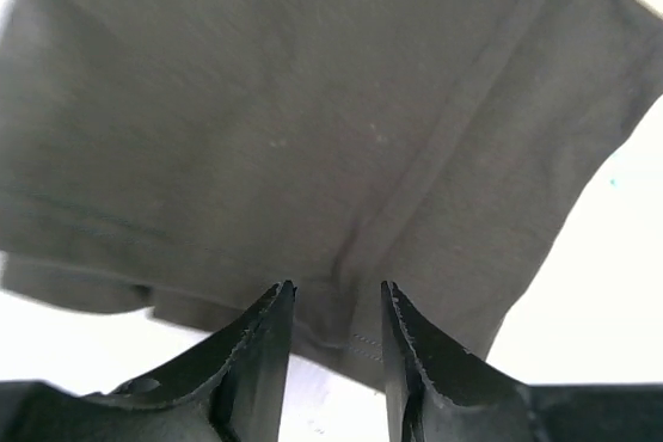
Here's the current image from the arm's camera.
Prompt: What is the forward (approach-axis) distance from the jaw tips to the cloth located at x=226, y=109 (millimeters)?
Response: 51

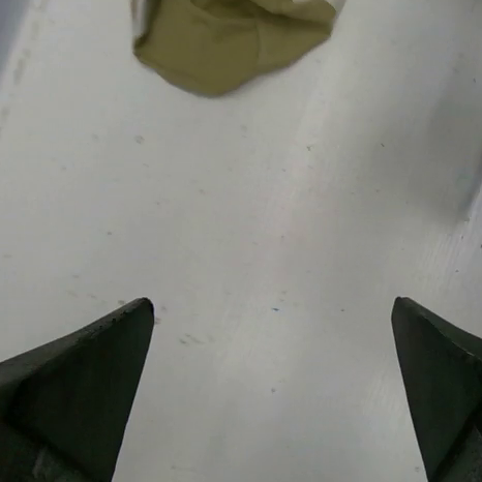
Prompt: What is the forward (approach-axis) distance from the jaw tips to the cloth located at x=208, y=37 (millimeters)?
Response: 325

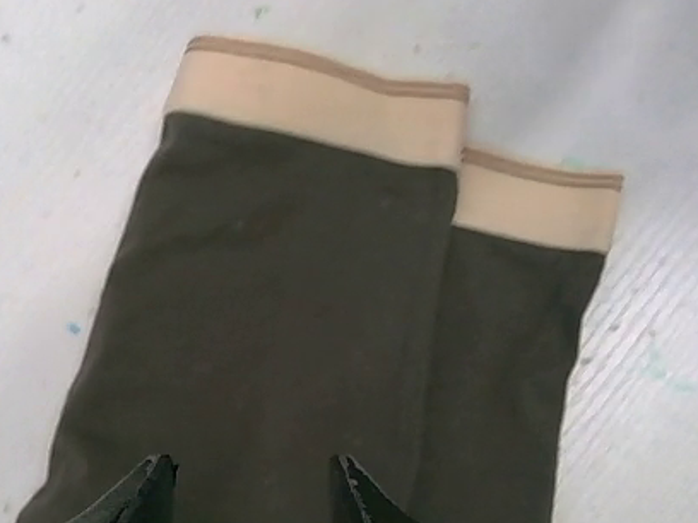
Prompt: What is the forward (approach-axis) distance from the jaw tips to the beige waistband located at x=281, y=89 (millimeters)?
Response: 193

